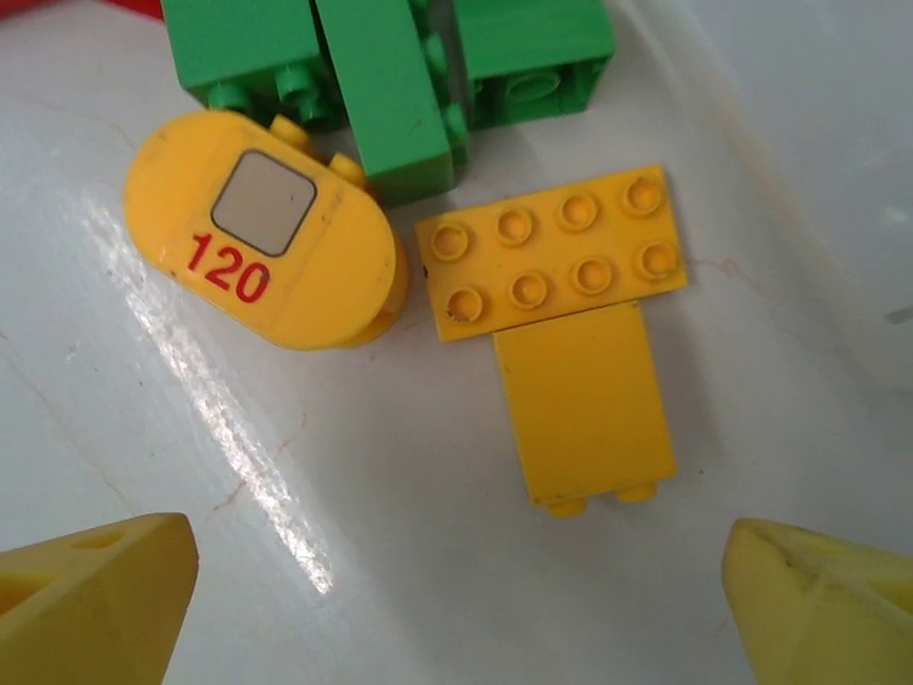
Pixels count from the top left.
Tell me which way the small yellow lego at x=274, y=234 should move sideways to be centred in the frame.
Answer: right
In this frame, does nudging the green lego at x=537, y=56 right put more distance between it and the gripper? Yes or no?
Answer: yes
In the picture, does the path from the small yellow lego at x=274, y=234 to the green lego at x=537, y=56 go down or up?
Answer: up
